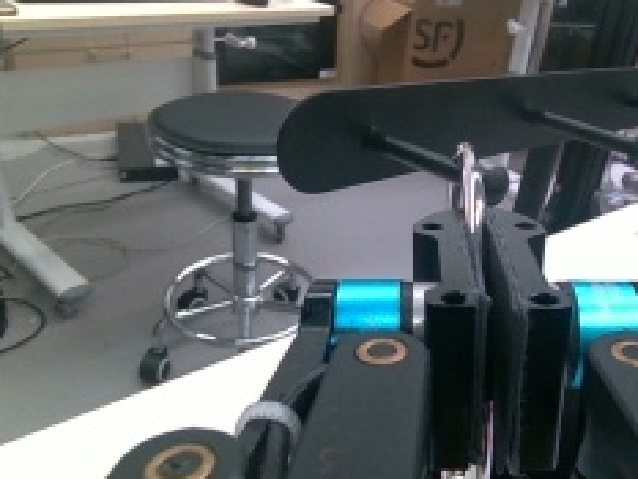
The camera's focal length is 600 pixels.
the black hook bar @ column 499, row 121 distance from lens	18 centimetres.
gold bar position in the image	Not found.
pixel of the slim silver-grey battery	Not in this picture.
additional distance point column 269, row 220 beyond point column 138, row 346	45 centimetres.
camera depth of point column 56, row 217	181 centimetres.
